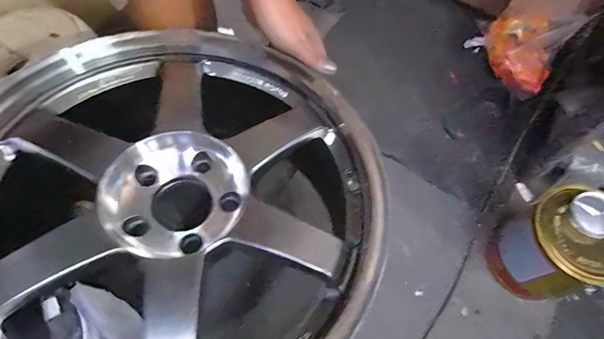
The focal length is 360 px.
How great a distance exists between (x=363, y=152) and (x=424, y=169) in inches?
16.80

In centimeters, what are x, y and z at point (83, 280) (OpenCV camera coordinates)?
(-40.1, 20.4, 68.1)

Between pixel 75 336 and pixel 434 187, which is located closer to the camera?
pixel 75 336

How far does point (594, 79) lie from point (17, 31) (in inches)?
46.50

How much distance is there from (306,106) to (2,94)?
0.386 meters

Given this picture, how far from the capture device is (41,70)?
1.615 feet

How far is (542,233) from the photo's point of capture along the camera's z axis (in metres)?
0.557

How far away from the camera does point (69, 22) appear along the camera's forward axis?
71.4cm

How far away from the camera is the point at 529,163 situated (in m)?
0.787

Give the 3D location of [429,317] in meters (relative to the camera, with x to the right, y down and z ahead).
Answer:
(0.255, 0.294, 0.703)

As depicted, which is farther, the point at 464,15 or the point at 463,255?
the point at 464,15

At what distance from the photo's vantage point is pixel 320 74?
0.508 meters

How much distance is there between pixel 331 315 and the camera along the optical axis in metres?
0.392

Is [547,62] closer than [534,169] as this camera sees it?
No

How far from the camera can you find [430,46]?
3.461 ft

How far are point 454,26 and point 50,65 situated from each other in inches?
38.57

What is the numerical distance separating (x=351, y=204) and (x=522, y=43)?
0.782 m

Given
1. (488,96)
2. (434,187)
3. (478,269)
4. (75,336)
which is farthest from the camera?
(488,96)

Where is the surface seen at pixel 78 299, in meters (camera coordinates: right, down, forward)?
(-0.404, 0.236, 0.672)

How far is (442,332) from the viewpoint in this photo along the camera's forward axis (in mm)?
691

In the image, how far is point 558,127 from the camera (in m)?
0.786

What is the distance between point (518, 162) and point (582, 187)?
0.201 meters

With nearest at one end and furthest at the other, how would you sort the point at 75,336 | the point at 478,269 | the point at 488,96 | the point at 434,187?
the point at 75,336 < the point at 478,269 < the point at 434,187 < the point at 488,96
